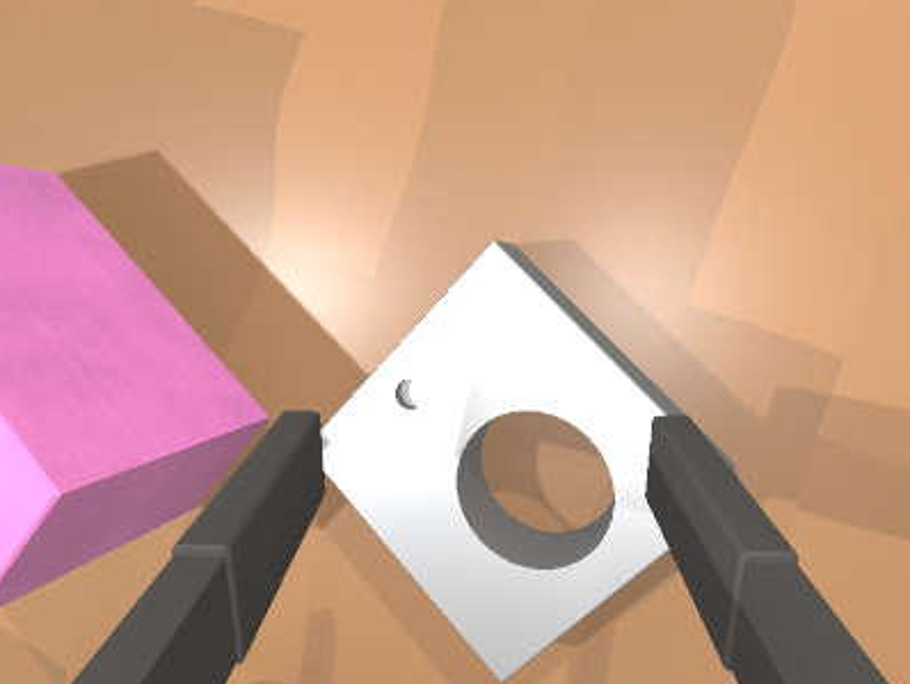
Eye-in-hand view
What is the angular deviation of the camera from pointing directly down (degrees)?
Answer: 22°
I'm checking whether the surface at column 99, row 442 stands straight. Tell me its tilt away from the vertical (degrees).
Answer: 0°
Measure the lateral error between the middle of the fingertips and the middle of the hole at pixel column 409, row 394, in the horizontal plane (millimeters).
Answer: 28 millimeters
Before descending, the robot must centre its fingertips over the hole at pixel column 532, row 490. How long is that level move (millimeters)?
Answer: 16 millimeters
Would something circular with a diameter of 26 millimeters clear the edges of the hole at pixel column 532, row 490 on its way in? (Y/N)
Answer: Y
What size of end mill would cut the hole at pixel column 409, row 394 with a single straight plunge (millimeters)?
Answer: 8 millimeters
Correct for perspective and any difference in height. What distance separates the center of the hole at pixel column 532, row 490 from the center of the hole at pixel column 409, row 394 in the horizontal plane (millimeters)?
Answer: 39 millimeters
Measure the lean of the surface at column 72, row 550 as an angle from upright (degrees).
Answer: 0°
